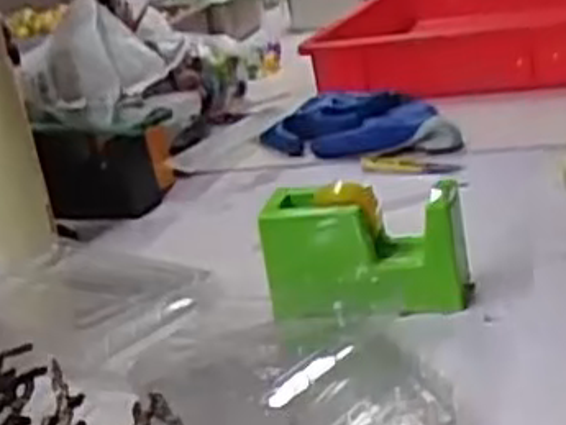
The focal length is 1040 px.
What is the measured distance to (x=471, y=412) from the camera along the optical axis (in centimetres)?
52.7

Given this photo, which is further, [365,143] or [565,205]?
[365,143]

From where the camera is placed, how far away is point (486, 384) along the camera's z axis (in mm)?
551

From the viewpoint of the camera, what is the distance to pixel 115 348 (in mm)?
667

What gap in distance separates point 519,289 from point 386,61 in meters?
0.58

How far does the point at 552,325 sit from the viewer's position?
2.039 feet

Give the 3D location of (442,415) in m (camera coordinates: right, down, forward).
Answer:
(0.082, 0.104, 0.523)

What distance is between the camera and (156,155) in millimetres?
990

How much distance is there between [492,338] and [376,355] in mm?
82

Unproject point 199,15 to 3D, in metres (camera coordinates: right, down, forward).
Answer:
(-0.131, -0.314, 1.711)

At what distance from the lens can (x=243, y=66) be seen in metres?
1.34

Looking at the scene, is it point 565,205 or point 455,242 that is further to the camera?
point 565,205

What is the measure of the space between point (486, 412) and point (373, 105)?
1.804 feet

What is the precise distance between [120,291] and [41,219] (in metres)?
0.15

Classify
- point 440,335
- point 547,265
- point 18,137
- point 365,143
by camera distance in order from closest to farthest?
1. point 440,335
2. point 547,265
3. point 18,137
4. point 365,143

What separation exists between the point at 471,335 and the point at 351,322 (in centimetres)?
7.8

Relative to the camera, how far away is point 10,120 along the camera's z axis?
85.1cm

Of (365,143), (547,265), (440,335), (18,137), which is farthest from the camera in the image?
(365,143)

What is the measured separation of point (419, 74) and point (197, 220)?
1.276 feet

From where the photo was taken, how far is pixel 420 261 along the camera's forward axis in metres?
0.67

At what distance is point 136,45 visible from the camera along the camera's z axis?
44.37 inches

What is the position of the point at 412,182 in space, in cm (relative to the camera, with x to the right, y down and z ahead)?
(11.7, -2.6, 92.9)

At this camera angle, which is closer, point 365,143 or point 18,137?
point 18,137
